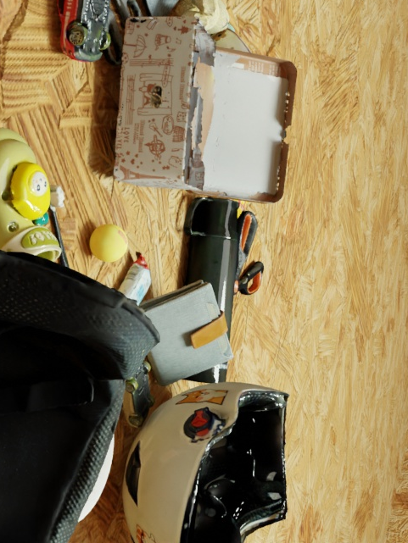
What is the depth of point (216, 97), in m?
0.83
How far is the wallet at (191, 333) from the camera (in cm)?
94.7
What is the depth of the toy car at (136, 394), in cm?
90.0
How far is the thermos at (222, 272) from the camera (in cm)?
103.3
